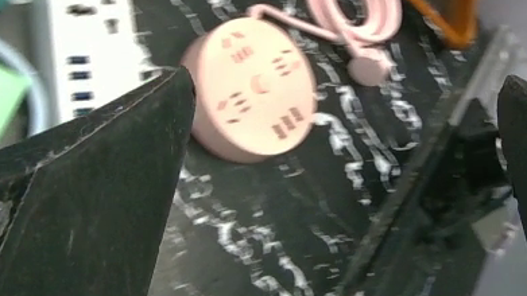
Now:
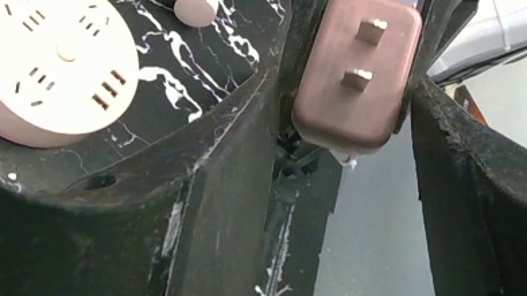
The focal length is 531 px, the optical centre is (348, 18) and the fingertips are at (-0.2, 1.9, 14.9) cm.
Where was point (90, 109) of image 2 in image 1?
[270, 136]
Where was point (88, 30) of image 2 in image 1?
[278, 70]
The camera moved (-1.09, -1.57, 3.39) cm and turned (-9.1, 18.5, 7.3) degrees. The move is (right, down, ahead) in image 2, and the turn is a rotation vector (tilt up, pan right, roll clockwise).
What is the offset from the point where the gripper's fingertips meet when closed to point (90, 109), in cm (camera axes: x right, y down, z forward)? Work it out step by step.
Match in image 1: (270, 136)
Lens distortion: small
Corrected for the turn = (270, 136) rotated by (9.1, -18.5, -7.3) degrees = (96, 78)
Parallax in y = 78 − 109 = -31 px
Pixels from centre = 78 − 18 = 60 px
Depth = (focal length × move down − pixels from centre × move ahead) / parallax = (531 × (-1.57) − 60 × 3.39) / (-31) = (-833.67 − 203.4) / (-31) = -1037.07 / (-31) = 33.5 cm
Right of the camera = (x − centre x) × depth / focal length = (90 − 348) × 33.5 / 531 = -16.3 cm
Down from the camera = (y − centre y) × depth / focal length = (109 − 18) × 33.5 / 531 = 5.7 cm
Offset = (right, down, depth) − fingertips = (-16.3, 5.7, 33.5) − (-0.2, 1.9, 14.9) = (-16.1, 3.8, 18.6) cm
Between the fingers? no
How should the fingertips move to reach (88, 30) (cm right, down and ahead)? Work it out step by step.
Match in image 1: (278, 70)
Lens distortion: small
Corrected for the turn = (278, 70) rotated by (9.1, -18.5, -7.3) degrees = (92, 7)
Parallax in y = 7 − 30 = -23 px
Pixels from centre = 7 − 18 = -11 px
Depth = (focal length × move down − pixels from centre × move ahead) / parallax = (531 × (-1.57) − (-11) × 3.39) / (-23) = (-833.67 − (-37.29)) / (-23) = -796.38 / (-23) = 34.6 cm
Right of the camera ≈ -17.2 cm
Down from the camera ≈ 0.8 cm
Offset = (right, down, depth) − fingertips = (-17.2, 0.8, 34.6) − (-0.2, 1.9, 14.9) = (-17.0, -1.1, 19.7) cm
Between the fingers? no
